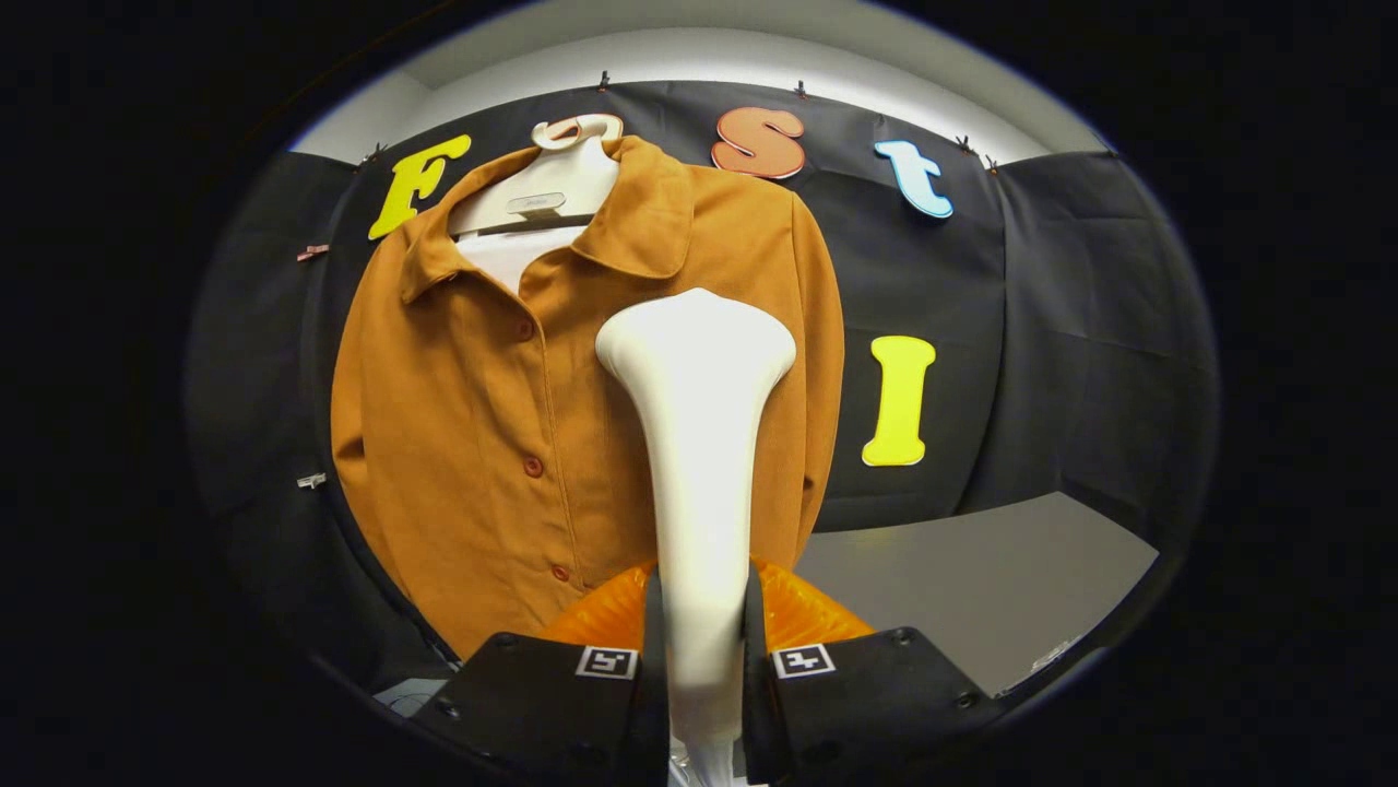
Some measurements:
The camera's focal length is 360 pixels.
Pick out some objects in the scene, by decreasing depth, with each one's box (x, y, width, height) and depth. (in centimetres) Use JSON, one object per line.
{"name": "yellow letter", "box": [862, 336, 73, 131], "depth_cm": 64.2}
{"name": "orange button jacket", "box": [331, 136, 513, 523], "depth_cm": 20.3}
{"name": "white clothes hanger", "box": [448, 114, 173, 125], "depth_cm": 19.6}

